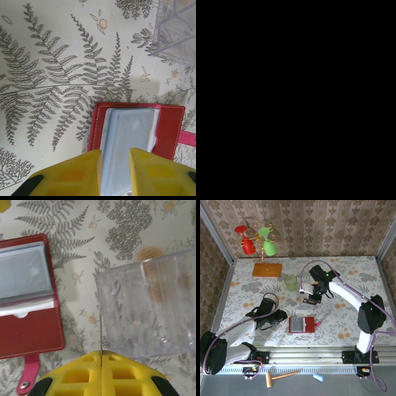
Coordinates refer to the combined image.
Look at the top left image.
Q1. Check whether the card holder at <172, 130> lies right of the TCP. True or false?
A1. True.

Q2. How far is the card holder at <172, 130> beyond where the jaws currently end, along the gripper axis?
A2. About 11 cm.

